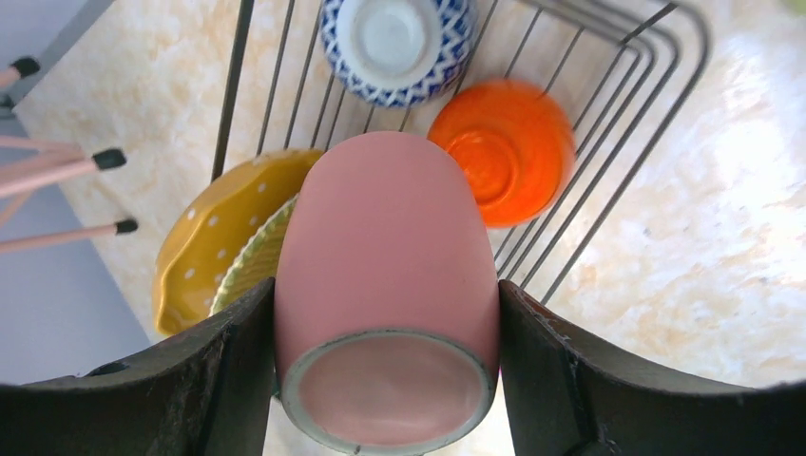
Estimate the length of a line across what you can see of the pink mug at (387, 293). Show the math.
True size: about 6.6 cm
Opposite edges: (276, 293), (497, 293)
Size in the image = 497 - 276 = 221 px
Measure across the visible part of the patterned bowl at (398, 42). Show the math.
True size: about 9.9 cm
Opposite edges: (326, 54), (470, 54)
Size in the image = 470 - 326 = 144 px
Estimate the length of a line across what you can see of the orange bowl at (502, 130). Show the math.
True size: about 9.7 cm
Opposite edges: (470, 87), (550, 205)
Size in the image = sqrt((550 - 470)^2 + (205 - 87)^2) = 143 px
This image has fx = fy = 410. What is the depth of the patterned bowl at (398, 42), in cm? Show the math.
Depth = focal length * true size / size in the image = 410 * 9.9 / 144 = 28.2 cm
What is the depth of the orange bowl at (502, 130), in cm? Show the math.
Depth = focal length * true size / size in the image = 410 * 9.7 / 143 = 27.8 cm
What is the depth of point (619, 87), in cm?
28.9
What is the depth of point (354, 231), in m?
0.120
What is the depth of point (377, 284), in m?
0.107
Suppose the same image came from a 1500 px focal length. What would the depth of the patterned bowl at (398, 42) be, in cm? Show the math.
Depth = focal length * true size / size in the image = 1500 * 9.9 / 144 = 103.1 cm
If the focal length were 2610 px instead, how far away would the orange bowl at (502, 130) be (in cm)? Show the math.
Depth = focal length * true size / size in the image = 2610 * 9.7 / 143 = 177.0 cm
